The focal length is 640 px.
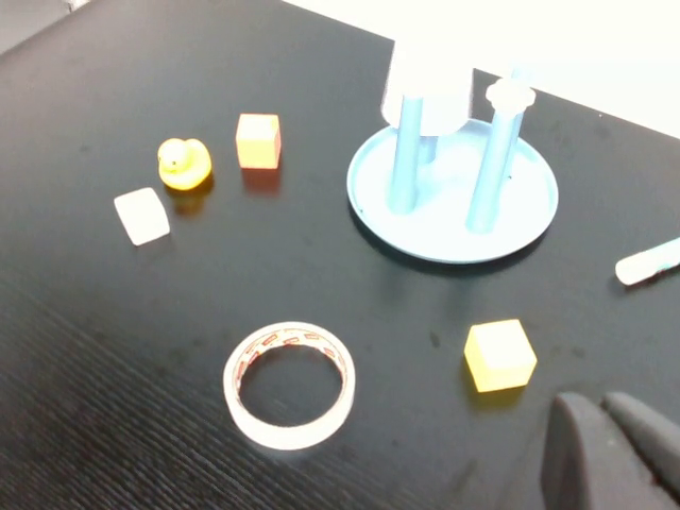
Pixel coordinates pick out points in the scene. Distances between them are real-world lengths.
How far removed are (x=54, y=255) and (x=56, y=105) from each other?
0.23 meters

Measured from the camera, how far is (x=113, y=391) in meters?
0.47

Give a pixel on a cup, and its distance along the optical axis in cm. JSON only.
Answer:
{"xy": [430, 84], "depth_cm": 51.3}

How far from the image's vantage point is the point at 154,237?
1.869 feet

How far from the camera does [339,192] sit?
60.1 centimetres

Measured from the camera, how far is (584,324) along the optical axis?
1.622 ft

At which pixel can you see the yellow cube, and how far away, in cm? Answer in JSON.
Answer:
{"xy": [498, 356], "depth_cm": 43.6}

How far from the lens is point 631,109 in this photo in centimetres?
66.7

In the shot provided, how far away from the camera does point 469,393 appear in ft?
1.50

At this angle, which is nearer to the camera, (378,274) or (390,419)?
(390,419)

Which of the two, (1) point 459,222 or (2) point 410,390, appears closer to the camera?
(2) point 410,390

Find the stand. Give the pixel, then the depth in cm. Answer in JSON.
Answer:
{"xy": [452, 203], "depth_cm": 57.3}

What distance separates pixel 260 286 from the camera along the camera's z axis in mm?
528

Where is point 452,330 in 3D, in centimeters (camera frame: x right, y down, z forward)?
(9.2, 5.3, 49.1)

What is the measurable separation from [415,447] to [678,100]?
450mm

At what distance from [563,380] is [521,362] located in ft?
0.17

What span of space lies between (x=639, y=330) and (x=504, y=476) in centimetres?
16.6

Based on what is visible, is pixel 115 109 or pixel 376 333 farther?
pixel 115 109

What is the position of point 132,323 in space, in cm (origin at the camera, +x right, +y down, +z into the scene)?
(-15.6, 4.8, 50.5)

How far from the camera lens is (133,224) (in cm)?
56.2
